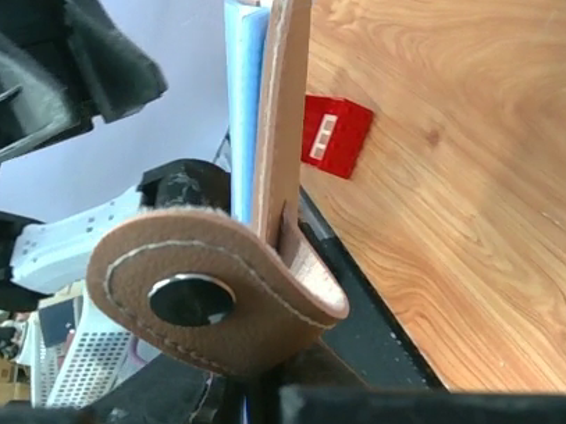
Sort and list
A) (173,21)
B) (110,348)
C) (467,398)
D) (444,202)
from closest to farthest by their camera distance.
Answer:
(467,398), (444,202), (173,21), (110,348)

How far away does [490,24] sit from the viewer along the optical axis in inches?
16.63

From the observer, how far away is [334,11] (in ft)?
2.154

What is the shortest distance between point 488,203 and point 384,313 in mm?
114

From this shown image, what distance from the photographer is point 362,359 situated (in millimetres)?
436

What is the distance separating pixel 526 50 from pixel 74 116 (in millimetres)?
286

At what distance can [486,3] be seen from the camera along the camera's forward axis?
433mm

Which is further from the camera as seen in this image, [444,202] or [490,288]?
[444,202]

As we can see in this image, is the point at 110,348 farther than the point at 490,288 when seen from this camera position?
Yes

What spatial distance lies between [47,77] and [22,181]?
0.605m

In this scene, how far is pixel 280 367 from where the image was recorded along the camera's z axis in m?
0.092

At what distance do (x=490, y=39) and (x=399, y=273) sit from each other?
0.175 meters

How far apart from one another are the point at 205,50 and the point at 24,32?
483 millimetres

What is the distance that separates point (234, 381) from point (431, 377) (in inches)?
12.35

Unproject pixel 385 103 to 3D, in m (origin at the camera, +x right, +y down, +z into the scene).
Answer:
(0.088, -0.092, 0.511)

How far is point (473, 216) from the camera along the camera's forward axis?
0.381 metres

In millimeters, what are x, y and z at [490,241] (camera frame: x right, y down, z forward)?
(126, 18, 362)

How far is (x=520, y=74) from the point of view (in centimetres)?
38.2

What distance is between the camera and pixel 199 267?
71mm

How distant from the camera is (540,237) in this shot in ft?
1.087

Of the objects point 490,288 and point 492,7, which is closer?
point 490,288

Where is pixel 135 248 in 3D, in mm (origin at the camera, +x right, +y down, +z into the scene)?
(-17, 4, 68)

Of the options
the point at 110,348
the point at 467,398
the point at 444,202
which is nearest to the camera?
the point at 467,398
